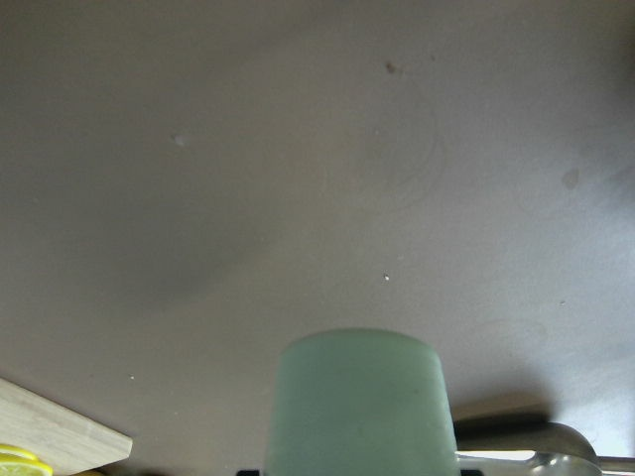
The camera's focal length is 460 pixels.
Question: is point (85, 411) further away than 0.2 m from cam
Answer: yep

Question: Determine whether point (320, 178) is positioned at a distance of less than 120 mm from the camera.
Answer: nope

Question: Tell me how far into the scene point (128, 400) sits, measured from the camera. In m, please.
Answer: 0.365 m

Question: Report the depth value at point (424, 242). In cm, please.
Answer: 27.1 cm

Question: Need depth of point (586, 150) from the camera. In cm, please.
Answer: 23.4 cm

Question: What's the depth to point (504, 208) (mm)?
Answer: 257 mm

